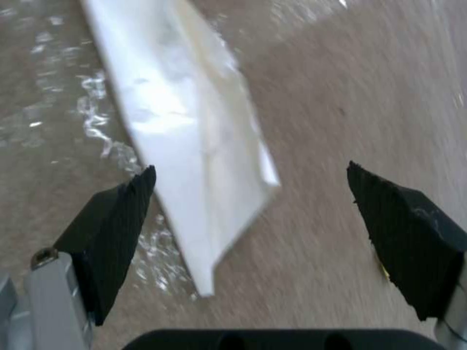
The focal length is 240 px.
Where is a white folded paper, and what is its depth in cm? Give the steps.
Pixel: (194, 146)
Opposite edges: (136, 151), (254, 109)
Size in pixels = sqrt((254 - 136)^2 + (151 - 109)^2) = 125 px
True size ≈ 11.9 cm
Distance from the camera = focal length * true size / size in pixels = 240 * 11.9 / 125 = 22.8 cm
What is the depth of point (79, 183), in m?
0.17
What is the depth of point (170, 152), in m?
0.20
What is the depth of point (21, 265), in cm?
16.0
